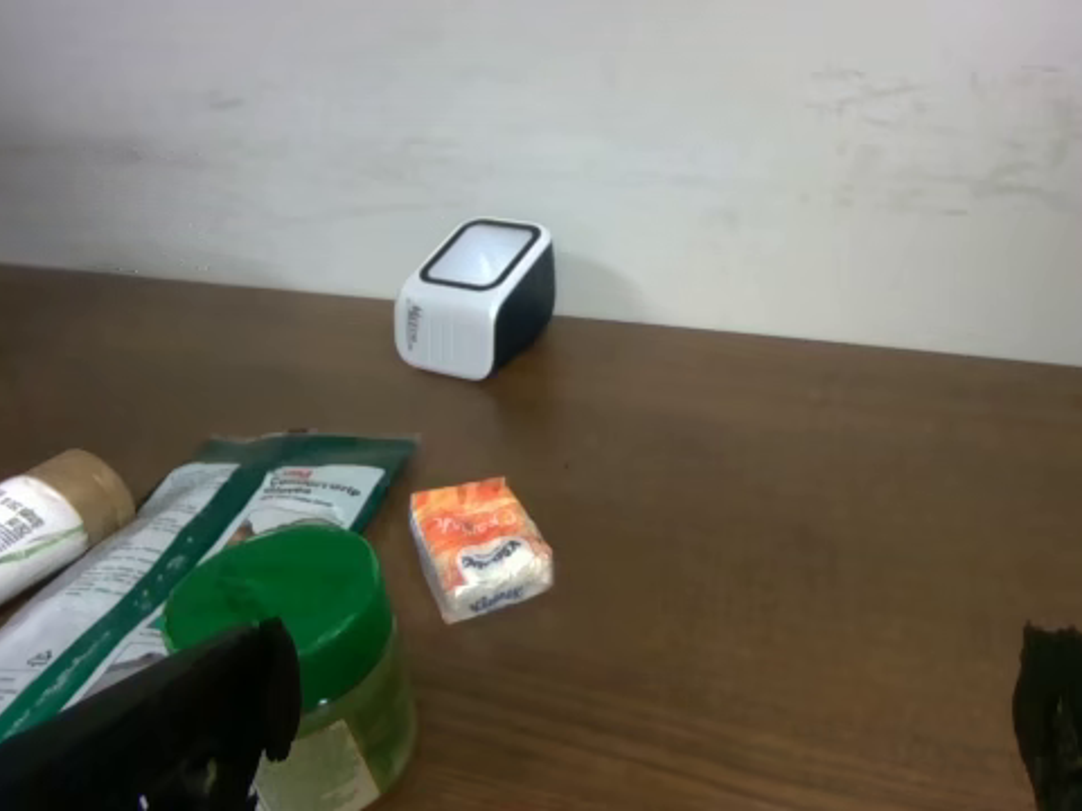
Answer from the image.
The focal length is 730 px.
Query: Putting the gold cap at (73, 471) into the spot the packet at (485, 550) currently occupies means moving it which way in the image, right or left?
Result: right
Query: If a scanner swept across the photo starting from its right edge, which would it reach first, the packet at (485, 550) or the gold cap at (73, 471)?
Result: the packet
